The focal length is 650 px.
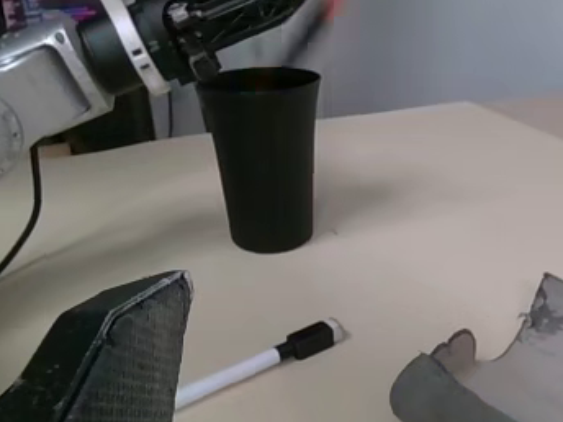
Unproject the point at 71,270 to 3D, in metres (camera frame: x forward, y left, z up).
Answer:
(0.445, 0.139, -0.040)

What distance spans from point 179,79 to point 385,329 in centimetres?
19.0

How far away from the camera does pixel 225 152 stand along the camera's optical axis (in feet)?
1.410

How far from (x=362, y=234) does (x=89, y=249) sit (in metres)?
0.195

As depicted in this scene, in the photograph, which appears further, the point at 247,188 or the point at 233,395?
the point at 247,188

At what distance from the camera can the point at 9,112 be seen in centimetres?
36.8

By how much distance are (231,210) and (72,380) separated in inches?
15.34

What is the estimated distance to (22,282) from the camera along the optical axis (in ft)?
1.427

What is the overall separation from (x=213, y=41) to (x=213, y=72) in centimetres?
1.8

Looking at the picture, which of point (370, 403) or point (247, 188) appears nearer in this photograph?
point (370, 403)

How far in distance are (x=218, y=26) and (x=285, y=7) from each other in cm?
4.2

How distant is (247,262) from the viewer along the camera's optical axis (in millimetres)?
447

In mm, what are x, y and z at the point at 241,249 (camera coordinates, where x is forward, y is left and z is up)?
(464, 27, -28)

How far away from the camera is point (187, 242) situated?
1.571 feet

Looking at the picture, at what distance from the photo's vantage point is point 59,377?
2.69 inches

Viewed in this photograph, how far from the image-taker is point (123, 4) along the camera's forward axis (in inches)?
14.80

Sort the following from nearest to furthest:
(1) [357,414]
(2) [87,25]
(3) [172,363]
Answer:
(3) [172,363]
(1) [357,414]
(2) [87,25]

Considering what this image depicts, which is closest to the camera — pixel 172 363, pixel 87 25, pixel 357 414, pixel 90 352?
pixel 90 352

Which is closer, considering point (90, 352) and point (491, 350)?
point (90, 352)

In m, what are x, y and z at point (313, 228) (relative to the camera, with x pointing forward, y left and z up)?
(0.480, -0.024, -0.013)

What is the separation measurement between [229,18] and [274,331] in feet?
0.592

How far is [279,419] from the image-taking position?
29.8cm

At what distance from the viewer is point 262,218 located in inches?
17.53
